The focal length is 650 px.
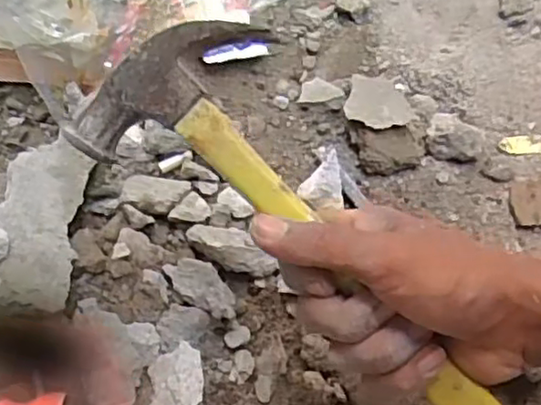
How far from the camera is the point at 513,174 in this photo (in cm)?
49.1

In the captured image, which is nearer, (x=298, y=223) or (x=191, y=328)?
(x=298, y=223)

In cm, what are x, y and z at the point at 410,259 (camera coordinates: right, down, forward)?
(6.2, 2.5, 28.8)

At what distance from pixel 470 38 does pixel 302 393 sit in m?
0.315

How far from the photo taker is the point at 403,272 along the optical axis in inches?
11.25

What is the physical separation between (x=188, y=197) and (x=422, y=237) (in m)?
0.205

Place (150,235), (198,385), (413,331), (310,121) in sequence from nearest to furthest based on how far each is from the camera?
(413,331) → (198,385) → (150,235) → (310,121)

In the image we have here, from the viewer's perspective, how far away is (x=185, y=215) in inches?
17.51

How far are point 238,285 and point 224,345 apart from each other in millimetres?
45

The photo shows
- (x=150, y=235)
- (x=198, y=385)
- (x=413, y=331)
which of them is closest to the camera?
(x=413, y=331)

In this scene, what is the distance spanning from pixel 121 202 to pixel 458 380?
9.82 inches

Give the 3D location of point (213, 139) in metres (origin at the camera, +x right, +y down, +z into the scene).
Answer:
(-0.029, -0.032, 0.328)

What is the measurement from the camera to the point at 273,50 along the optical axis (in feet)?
1.707

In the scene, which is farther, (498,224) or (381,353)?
(498,224)

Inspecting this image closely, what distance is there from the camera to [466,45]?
1.739 ft

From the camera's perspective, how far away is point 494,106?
1.681ft

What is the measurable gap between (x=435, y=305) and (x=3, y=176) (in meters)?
0.318

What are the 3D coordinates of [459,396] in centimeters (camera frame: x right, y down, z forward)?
(9.1, 9.3, 31.5)

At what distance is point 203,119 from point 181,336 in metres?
0.157

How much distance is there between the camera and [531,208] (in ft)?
1.569

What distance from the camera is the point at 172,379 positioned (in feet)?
1.317

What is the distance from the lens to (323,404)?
420 millimetres
